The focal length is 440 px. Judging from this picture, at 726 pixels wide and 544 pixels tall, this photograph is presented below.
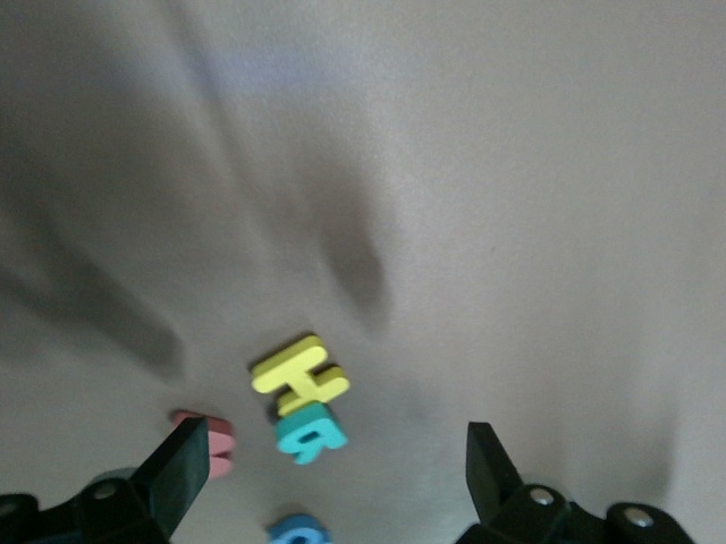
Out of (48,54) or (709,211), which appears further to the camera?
(709,211)

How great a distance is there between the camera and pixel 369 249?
16.8 cm

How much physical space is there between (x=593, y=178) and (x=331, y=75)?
0.384 ft

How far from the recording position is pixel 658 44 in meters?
0.162

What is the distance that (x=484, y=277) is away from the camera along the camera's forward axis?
19.0cm

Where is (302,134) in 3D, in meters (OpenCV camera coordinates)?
(-0.021, -0.046, 0.142)

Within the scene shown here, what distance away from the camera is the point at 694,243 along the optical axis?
0.218m

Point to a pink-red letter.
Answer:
(214, 440)

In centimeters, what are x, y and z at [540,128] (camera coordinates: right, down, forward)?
(6.5, -5.6, 16.4)

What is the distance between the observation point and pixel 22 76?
0.114 meters

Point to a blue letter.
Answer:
(297, 530)

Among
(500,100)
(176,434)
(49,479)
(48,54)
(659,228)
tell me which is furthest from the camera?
(659,228)

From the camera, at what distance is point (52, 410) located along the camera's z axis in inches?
6.38

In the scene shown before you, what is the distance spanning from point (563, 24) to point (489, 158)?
0.161 ft

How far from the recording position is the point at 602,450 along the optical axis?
284mm

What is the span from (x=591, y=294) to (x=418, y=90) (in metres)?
0.136

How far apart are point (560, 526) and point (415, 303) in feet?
0.339

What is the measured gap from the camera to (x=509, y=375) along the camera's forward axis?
0.225 metres

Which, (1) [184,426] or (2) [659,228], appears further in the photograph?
(2) [659,228]
